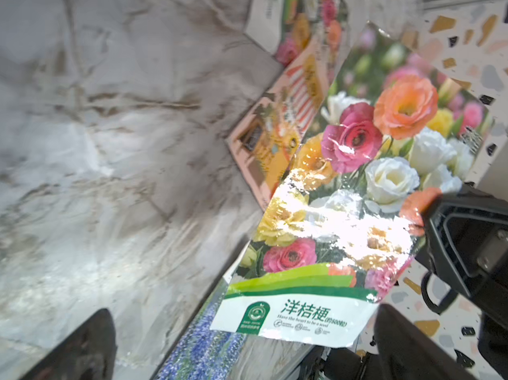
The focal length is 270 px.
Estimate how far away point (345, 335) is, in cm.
19.0
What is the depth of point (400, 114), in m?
0.142
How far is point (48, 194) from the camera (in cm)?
13.4
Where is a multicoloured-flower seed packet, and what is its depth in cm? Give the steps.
Position in the image: (399, 128)
Edge pixels: (282, 339), (433, 68)
Size in pixels = √((433 - 282)² + (339 - 68)²) = 310 px
Real size ≈ 17.8 cm
Depth = focal length × real size / size in pixels = 270 × 17.8 / 310 = 15.5 cm
